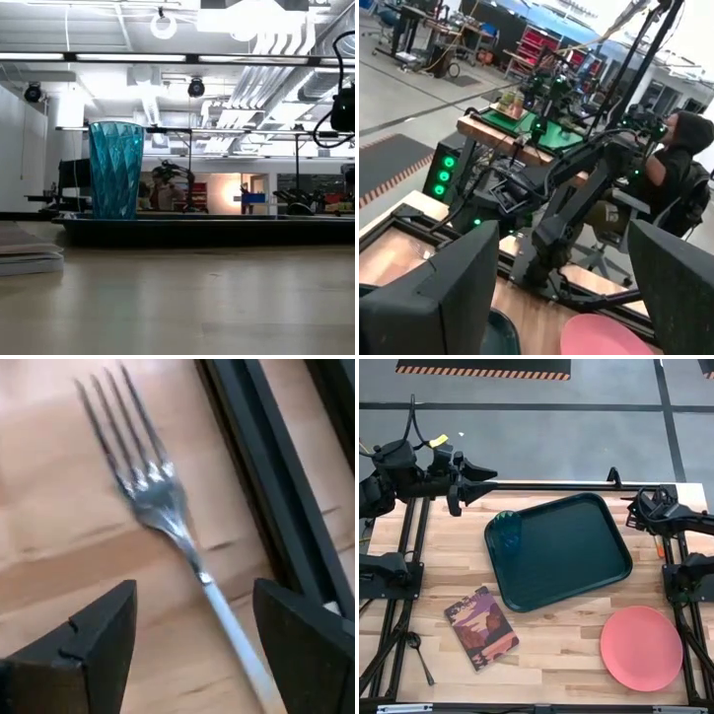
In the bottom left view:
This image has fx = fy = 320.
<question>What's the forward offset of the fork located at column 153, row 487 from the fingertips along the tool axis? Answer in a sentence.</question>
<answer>The approach depth from the fingertips to the fork located at column 153, row 487 is about 0.042 meters.</answer>
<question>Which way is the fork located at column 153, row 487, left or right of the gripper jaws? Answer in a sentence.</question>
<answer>Compared with the jaws, the fork located at column 153, row 487 is off to the left.</answer>
